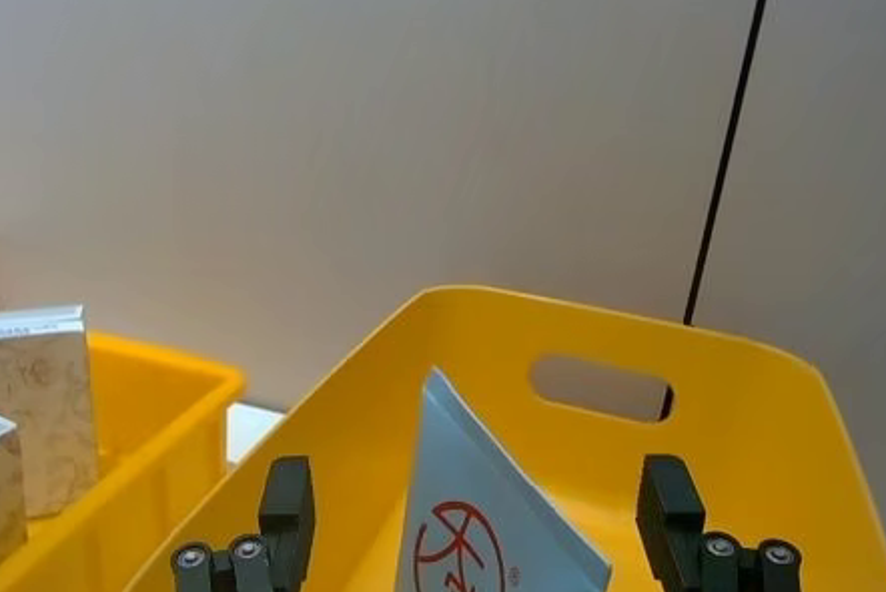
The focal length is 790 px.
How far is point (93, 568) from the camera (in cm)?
31.6
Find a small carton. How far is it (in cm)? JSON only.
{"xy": [19, 364], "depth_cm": 36.1}
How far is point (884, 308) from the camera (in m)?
0.391
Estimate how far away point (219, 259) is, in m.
0.491
